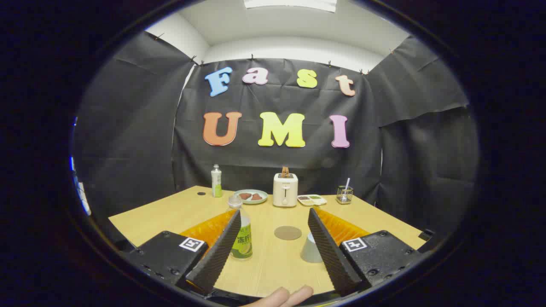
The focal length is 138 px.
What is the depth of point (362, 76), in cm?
100.7
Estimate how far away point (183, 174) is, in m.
0.882
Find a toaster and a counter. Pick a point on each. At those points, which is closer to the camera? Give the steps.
Toaster: pixel (285, 189), depth ≈ 63.6 cm
Counter: pixel (170, 213), depth ≈ 37.5 cm
Depths: 37.5 < 63.6
Closer to the camera: counter
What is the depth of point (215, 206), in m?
0.559
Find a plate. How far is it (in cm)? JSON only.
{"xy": [250, 196], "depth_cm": 74.3}
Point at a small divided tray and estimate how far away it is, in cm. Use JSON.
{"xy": [311, 200], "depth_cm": 70.5}
